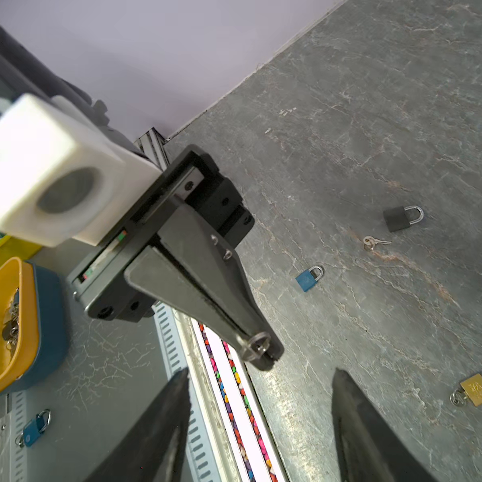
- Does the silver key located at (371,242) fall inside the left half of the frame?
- no
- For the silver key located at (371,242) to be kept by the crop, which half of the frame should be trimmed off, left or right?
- left
